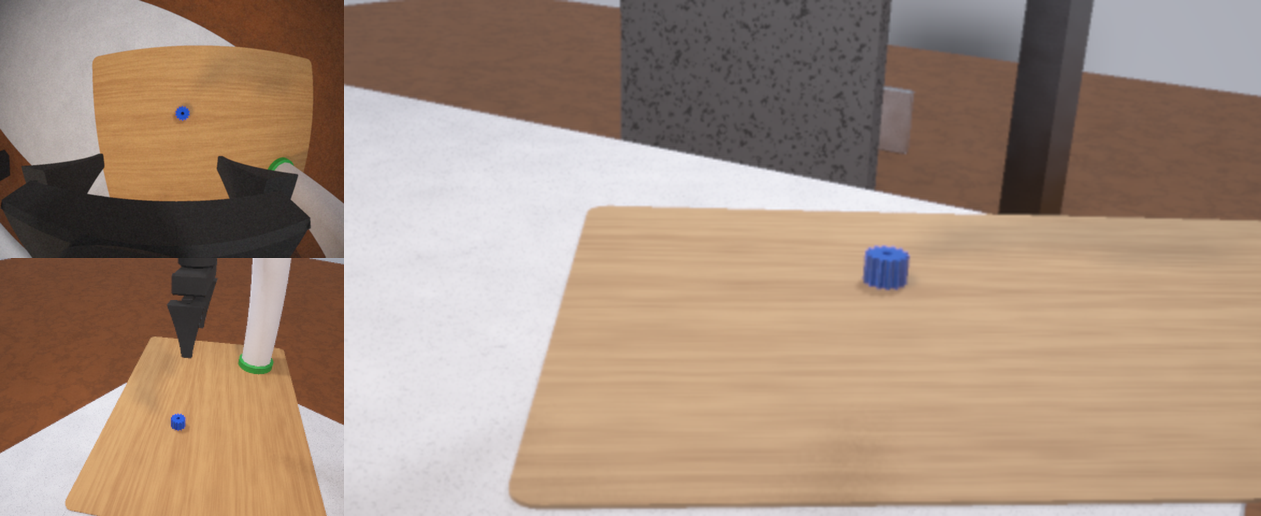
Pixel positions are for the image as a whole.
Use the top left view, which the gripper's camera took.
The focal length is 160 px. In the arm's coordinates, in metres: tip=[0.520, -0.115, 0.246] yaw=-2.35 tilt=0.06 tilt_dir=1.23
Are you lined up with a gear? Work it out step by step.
Gear: pixel (184, 115)
Spot straight below the gripper: (172, 123)
Gap right in the picture ≈ 0.027 m
Gap up in the picture ≈ 0.021 m
Picture right, in the arm's axes = (cos(yaw), sin(yaw)) = (cos(-2.35), sin(-2.35)) = (-0.703, -0.711)
Picture up, in the arm's axes = (-sin(yaw), cos(yaw)) = (0.711, -0.703)
Move = gap right * picture right + gap up * picture up = 0.027 * (-0.703, -0.711) + 0.021 * (0.711, -0.703) = (-0.004, -0.034) m
Target = tip + move = (0.520, -0.115) + (-0.004, -0.034) = (0.516, -0.149) m
Distance to move = sqrt((-0.004)^2 + (-0.034)^2) = 0.034 m
Lined up (within 0.02 m)? 0.034 >= 0.02, so no
